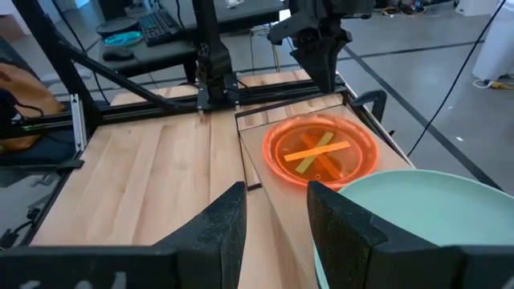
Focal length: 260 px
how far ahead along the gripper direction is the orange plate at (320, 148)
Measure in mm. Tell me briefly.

Looks like 269 mm.

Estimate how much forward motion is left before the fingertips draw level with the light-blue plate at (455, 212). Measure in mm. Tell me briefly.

The light-blue plate at (455, 212): 121 mm.

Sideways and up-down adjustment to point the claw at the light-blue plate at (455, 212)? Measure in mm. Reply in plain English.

187 mm to the right and 96 mm down in the end effector's frame.

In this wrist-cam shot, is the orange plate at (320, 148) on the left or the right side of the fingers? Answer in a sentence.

I'd say right.

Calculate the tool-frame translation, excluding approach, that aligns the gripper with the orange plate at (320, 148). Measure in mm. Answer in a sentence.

The alignment correction needed for the orange plate at (320, 148) in gripper coordinates is 85 mm to the right and 85 mm down.

